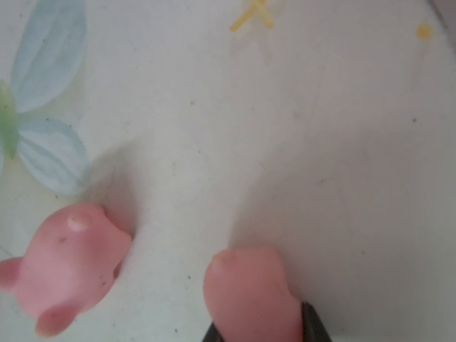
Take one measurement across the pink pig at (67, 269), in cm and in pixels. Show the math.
Actual span ≈ 3.2 cm
Edge pixels: (36, 232), (96, 303)
Apparent span = √((96 - 36)² + (303 - 232)²) = 93 px
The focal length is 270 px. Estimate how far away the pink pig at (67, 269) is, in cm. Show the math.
Distance = focal length · actual span / apparent span = 270 · 3.2 / 93 = 9.3 cm
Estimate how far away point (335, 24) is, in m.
0.087
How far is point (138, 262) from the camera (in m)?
0.112
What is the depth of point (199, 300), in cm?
10.6
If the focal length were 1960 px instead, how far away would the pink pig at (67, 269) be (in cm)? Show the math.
Distance = focal length · actual span / apparent span = 1960 · 3.2 / 93 = 67.4 cm
